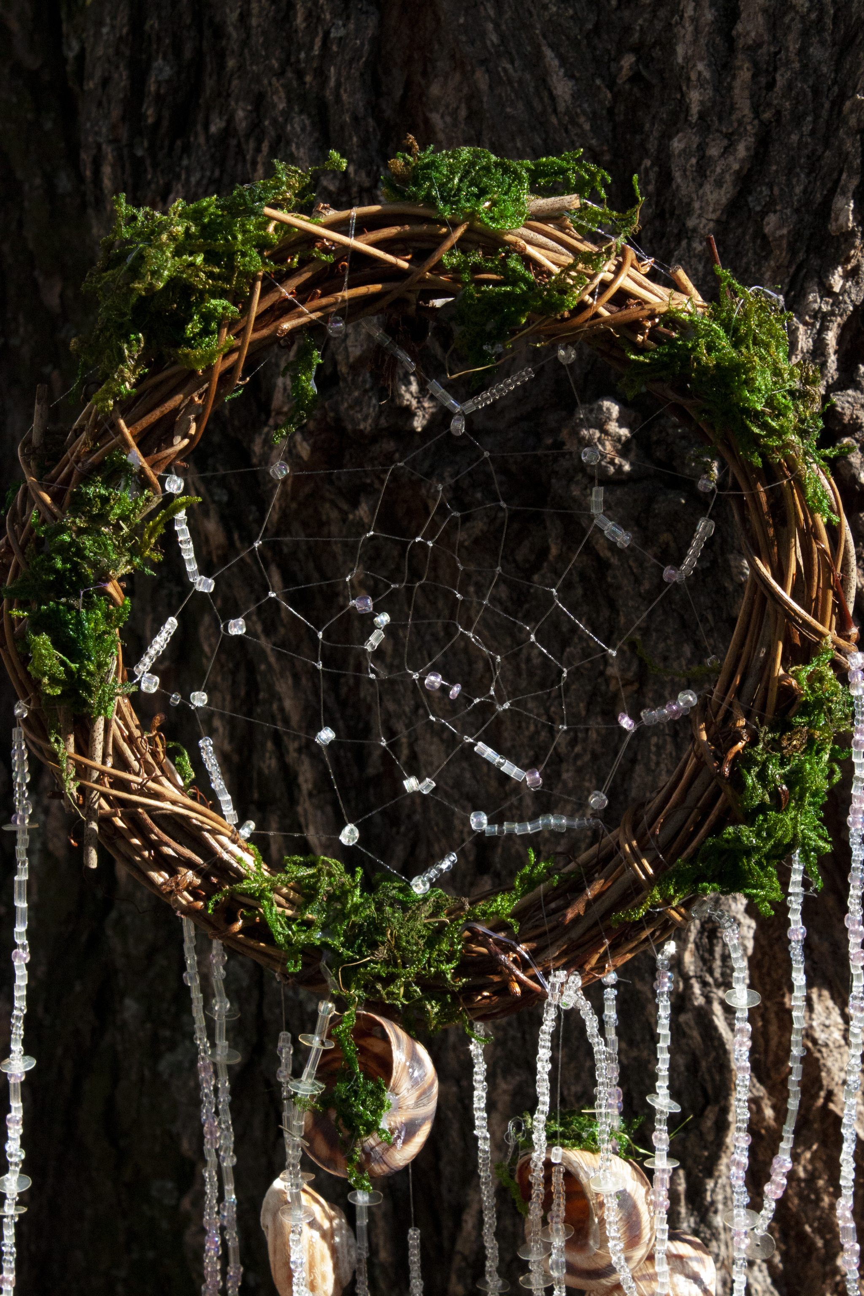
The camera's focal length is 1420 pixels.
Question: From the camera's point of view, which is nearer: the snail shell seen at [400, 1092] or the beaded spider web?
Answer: Closer: the snail shell

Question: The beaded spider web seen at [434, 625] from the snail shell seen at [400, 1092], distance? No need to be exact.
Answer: roughly 5 in

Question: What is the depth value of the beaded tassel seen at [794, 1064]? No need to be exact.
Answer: About 12 in.

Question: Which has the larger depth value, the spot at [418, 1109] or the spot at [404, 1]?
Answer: The spot at [404, 1] sits farther back.

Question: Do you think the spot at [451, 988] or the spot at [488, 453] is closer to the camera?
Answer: The spot at [451, 988] is the nearer one.

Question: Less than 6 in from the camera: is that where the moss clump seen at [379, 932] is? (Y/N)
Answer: N.

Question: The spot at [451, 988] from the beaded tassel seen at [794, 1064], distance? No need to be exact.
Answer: About 3 in apart.

